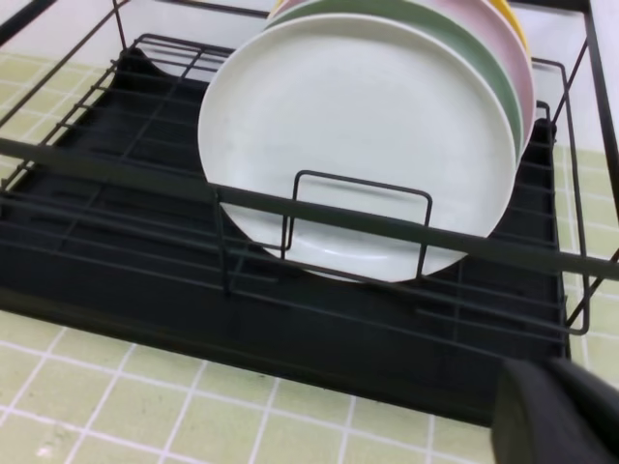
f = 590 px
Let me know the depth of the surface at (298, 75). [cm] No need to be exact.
roughly 33 cm
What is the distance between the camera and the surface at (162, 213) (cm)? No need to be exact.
roughly 44 cm
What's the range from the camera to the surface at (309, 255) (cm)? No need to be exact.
roughly 40 cm
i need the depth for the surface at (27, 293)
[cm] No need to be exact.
roughly 38 cm
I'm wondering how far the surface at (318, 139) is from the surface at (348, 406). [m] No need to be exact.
roughly 0.16 m
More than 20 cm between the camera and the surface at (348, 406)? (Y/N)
Y
